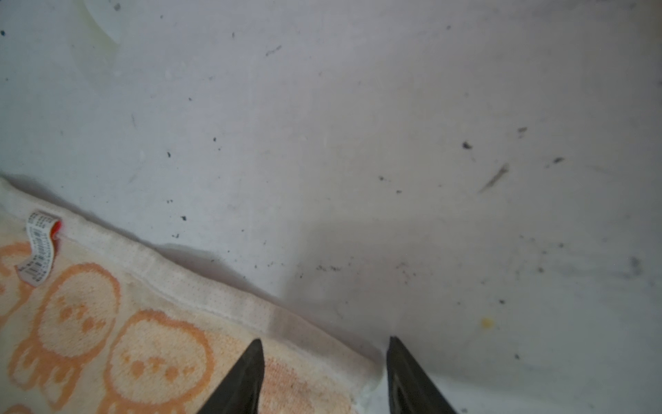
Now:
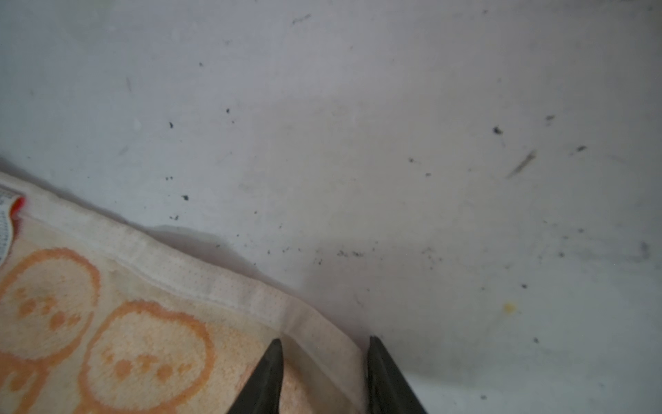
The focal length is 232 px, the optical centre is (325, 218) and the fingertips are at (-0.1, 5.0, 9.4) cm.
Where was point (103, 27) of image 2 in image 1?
[111, 72]
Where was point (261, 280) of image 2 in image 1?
[251, 292]
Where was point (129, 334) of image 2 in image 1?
[141, 339]
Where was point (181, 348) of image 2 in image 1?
[184, 353]
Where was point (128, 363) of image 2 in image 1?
[141, 364]
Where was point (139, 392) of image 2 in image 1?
[151, 388]
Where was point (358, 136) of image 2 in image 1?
[330, 158]
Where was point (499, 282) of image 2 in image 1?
[475, 297]
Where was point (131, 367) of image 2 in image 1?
[144, 367]
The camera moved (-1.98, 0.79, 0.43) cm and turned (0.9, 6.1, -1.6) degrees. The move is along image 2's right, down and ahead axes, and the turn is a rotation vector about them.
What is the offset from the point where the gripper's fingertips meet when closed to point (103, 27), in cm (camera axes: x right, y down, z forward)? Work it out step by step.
In image 1: (111, 72)
Lens distortion: small
With the camera's turn undone = (111, 72) rotated by (-0.9, -6.1, 1.6) degrees = (68, 54)
Disparity in x = 68 - 103 = -35 px
Pixels from centre = 68 - 325 = -257 px
Depth = (focal length * move right - pixels from centre * move ahead) / disparity = (232 * (-1.98) - (-257) * 0.43) / (-35) = (-459.36 - (-110.51)) / (-35) = -348.85 / (-35) = 10.0 cm
Right of the camera: about -9.5 cm
Down from the camera: about -7.7 cm
From the fingertips = (right, down, depth) - fingertips = (-9.5, -7.7, 10.0) - (-0.1, 5.0, 9.4) = (-9.4, -12.7, 0.6) cm
Would closing now pinch that exact spot? no
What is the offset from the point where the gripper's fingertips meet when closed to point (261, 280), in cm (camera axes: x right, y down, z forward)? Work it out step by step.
In image 1: (251, 292)
Lens distortion: small
With the camera's turn undone = (251, 292) rotated by (-0.9, -6.1, 1.6) degrees = (220, 297)
Disparity in x = 220 - 261 = -41 px
Pixels from centre = 220 - 325 = -105 px
Depth = (focal length * move right - pixels from centre * move ahead) / disparity = (232 * (-1.98) - (-105) * 0.43) / (-41) = (-459.36 - (-45.15)) / (-41) = -414.21 / (-41) = 10.1 cm
Right of the camera: about -2.8 cm
Down from the camera: about 2.5 cm
From the fingertips = (right, down, depth) - fingertips = (-2.8, 2.5, 10.1) - (-0.1, 5.0, 9.4) = (-2.7, -2.5, 0.7) cm
Would closing now pinch that exact spot? no
